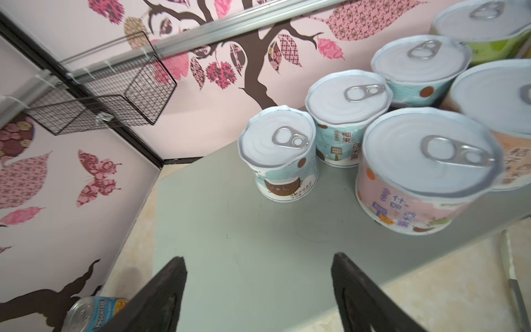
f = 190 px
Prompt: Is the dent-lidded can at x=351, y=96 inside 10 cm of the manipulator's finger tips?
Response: nope

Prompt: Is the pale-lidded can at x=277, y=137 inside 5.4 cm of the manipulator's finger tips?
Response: nope

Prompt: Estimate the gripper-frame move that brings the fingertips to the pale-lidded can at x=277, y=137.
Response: right: 2.0 cm / up: 2.5 cm / forward: 10.1 cm

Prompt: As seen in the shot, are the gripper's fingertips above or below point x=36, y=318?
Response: above

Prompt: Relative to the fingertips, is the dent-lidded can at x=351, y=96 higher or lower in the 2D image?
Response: higher

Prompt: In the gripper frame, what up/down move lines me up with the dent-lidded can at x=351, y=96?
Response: up: 5.7 cm

